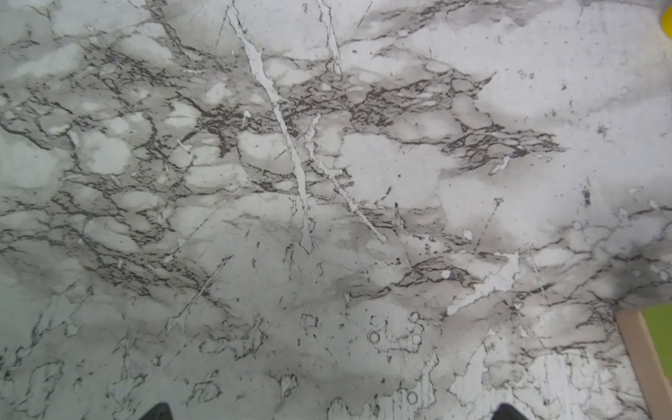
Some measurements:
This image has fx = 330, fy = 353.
Pixel (97,357) — depth? Tell me briefly.
I'd say 0.15m.
Pixel (235,135) — depth? Tell me briefly.
I'd say 0.19m.
Pixel (298,383) — depth? Tell me briefly.
I'd say 0.15m.
Pixel (260,344) — depth? Tell me briefly.
I'd say 0.15m.
Pixel (271,327) — depth? Tell me briefly.
I'd say 0.16m.
